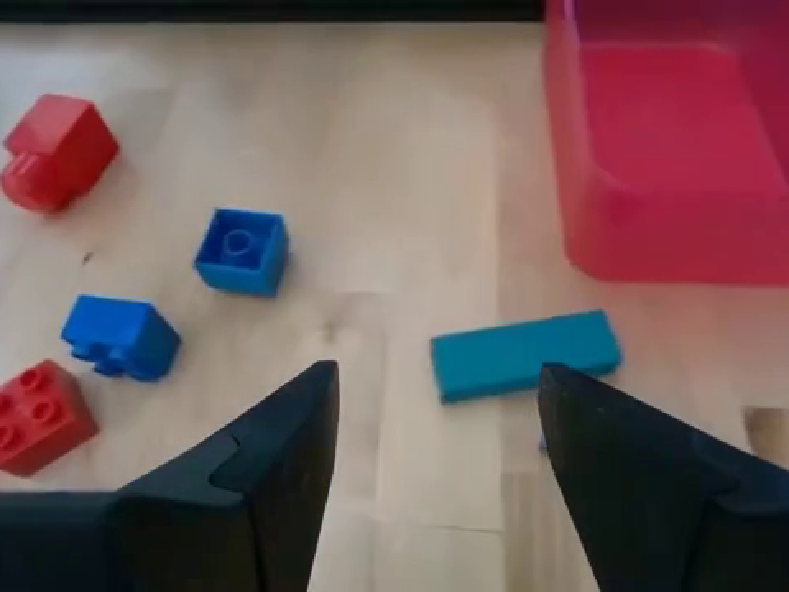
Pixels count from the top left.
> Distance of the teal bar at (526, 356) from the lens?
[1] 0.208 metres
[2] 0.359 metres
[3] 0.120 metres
1
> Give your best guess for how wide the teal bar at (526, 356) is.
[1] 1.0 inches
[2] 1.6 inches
1
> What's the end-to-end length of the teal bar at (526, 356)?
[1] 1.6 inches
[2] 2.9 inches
2
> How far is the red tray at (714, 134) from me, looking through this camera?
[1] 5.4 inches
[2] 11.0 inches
2
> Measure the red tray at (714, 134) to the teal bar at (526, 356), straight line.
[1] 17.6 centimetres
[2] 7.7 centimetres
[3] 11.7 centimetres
1
